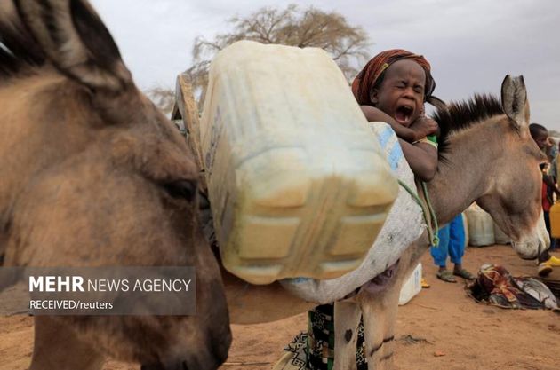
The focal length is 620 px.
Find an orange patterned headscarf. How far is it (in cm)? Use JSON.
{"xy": [380, 67], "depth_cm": 170.4}
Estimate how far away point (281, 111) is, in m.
1.14
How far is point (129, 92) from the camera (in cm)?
109.4
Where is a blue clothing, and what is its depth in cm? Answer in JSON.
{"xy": [450, 243], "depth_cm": 406.3}
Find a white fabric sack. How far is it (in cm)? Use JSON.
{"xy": [385, 241], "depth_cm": 144.5}
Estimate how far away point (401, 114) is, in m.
1.67
